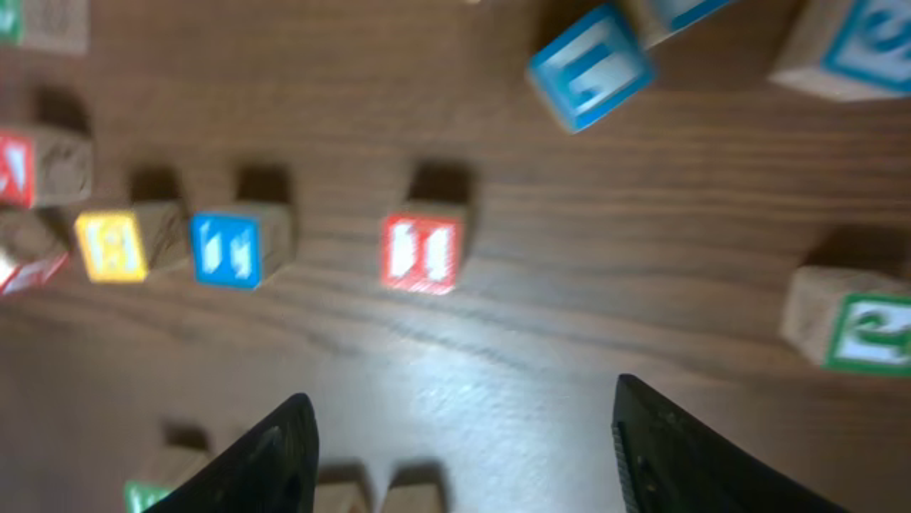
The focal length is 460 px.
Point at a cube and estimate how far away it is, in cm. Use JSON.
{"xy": [590, 70], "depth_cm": 15.3}
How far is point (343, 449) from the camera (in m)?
0.251
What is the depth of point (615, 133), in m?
0.185
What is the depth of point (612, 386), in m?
0.215
